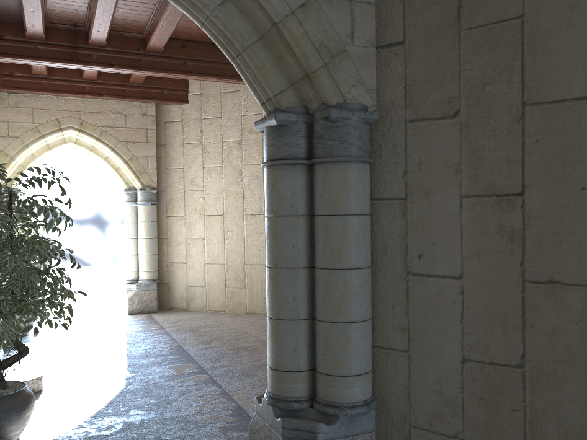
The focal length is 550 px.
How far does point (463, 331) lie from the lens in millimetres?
2259

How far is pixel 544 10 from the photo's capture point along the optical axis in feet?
6.78

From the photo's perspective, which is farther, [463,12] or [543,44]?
[463,12]

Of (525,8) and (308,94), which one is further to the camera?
(308,94)

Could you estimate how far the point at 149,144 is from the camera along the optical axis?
7.75 meters

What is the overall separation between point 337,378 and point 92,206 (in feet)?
25.5

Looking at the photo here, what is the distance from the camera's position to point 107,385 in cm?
428

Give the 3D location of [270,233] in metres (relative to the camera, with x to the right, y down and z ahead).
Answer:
(-0.10, 0.06, 2.48)

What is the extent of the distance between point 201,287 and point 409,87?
5855 mm

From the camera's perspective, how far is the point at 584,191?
1.98m

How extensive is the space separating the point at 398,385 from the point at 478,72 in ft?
4.55

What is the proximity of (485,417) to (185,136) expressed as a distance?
21.1 feet

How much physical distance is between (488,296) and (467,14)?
3.76 ft

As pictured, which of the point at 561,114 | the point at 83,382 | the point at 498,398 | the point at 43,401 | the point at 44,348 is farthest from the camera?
the point at 44,348

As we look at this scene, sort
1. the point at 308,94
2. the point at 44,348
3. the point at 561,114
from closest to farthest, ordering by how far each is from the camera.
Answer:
the point at 561,114
the point at 308,94
the point at 44,348

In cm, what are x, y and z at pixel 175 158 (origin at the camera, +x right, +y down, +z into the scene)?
(-168, -87, 791)

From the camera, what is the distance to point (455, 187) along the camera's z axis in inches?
89.8

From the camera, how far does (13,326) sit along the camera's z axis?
306 centimetres

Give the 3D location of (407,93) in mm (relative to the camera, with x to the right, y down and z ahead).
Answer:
(498, -551, 2417)

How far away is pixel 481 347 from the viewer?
2.21 metres

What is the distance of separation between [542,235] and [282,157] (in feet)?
3.64

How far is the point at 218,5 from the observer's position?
2329 mm

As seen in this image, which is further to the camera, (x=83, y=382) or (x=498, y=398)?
(x=83, y=382)
